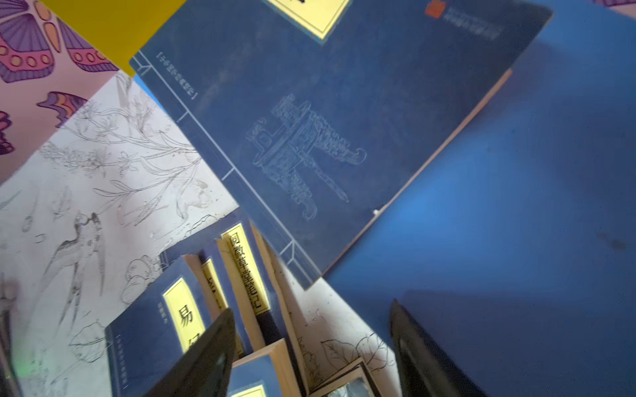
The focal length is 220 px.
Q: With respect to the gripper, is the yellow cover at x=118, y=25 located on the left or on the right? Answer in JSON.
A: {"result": "left"}
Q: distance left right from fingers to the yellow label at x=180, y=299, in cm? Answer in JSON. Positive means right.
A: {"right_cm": -13.1}
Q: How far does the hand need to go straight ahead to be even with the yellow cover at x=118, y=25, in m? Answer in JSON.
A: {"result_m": 0.110}
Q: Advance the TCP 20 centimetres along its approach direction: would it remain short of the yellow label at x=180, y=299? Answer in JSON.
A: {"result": false}
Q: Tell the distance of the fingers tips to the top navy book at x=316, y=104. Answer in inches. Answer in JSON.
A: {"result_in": 3.6}
